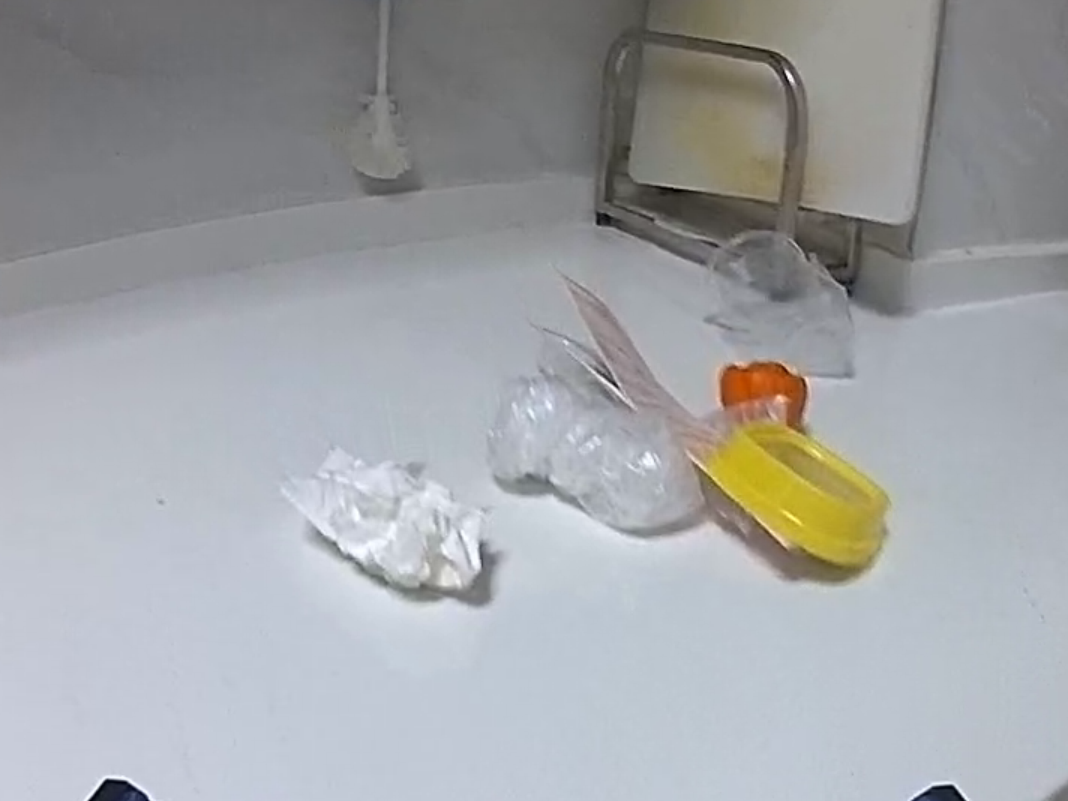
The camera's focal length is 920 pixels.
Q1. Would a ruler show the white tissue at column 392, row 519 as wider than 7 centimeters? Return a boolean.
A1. false

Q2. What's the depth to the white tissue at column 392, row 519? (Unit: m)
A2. about 0.308 meters

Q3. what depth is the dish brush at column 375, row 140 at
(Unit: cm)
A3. about 62.1 centimeters

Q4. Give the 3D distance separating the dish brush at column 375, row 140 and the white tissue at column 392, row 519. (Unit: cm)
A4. about 42.6 centimeters

